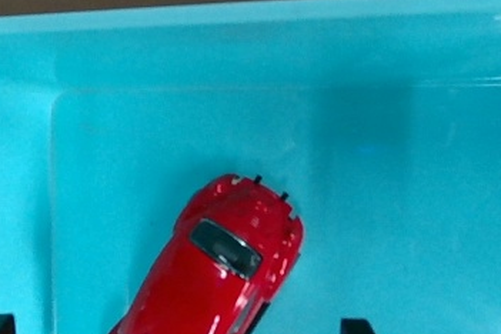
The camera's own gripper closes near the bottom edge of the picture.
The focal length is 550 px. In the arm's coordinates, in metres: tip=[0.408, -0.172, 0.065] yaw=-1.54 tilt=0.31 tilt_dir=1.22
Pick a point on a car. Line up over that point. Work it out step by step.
Car: at (213, 280)
Going straight down, the gripper lands at: (206, 305)
Offset right in the picture ≈ 0.002 m
Offset up in the picture ≈ 0.008 m
Picture right, in the arm's axes = (cos(yaw), sin(yaw)) = (cos(-1.54), sin(-1.54)) = (0.031, -1.000)
Picture up, in the arm's axes = (-sin(yaw), cos(yaw)) = (1.000, 0.031)
Move = offset right × picture right + offset up × picture up = 0.002 × (0.031, -1.000) + 0.008 × (1.000, 0.031) = (0.008, -0.002) m
Target = tip + move = (0.408, -0.172) + (0.008, -0.002) = (0.416, -0.174) m
Length of the move = √(0.008² + (-0.002)²) = 0.008 m
Lined up before moving (within 0.02 m)? 0.008 < 0.02, so yes
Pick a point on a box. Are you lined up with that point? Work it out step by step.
Box: at (467, 144)
Going straight down, the gripper lands at: (206, 305)
Offset right in the picture ≈ 0.089 m
Offset up in the picture ≈ 0.052 m
Picture right, in the arm's axes = (cos(yaw), sin(yaw)) = (cos(-1.54), sin(-1.54)) = (0.031, -1.000)
Picture up, in the arm's axes = (-sin(yaw), cos(yaw)) = (1.000, 0.031)
Move = offset right × picture right + offset up × picture up = 0.089 × (0.031, -1.000) + 0.052 × (1.000, 0.031) = (0.055, -0.087) m
Target = tip + move = (0.408, -0.172) + (0.055, -0.087) = (0.463, -0.259) m
Length of the move = √(0.055² + (-0.087)²) = 0.103 m
Lined up (within 0.02 m)? 0.103 ≥ 0.02, so no
